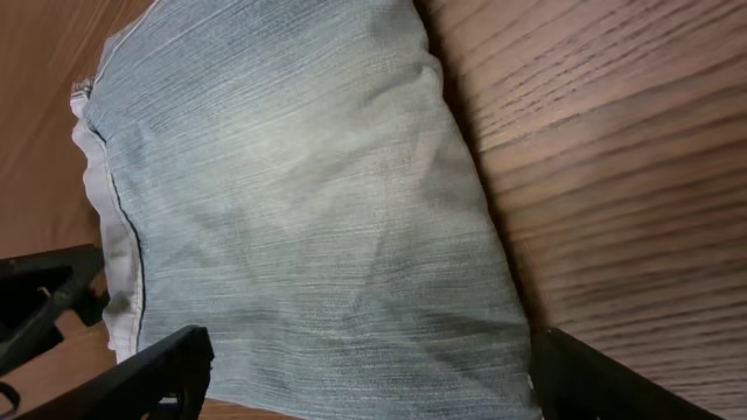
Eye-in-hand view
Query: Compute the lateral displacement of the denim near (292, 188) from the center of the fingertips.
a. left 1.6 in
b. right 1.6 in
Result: a. left 1.6 in
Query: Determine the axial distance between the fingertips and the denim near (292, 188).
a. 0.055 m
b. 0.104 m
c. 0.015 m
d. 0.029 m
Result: b. 0.104 m
